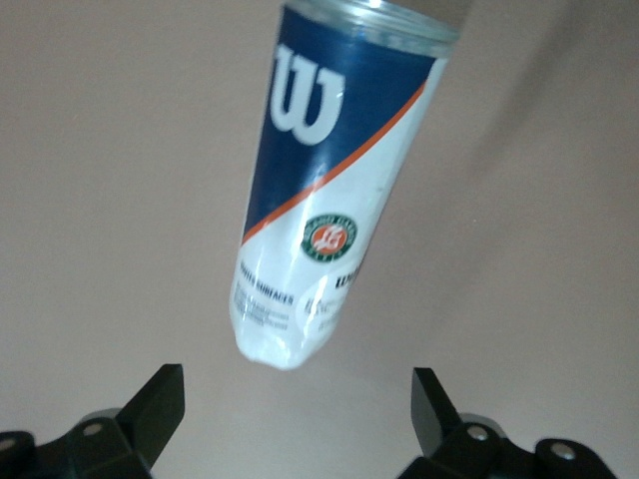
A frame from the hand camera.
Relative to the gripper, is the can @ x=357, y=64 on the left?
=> No.
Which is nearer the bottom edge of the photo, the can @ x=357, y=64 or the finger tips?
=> The finger tips.
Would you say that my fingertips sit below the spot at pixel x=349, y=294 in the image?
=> Yes.
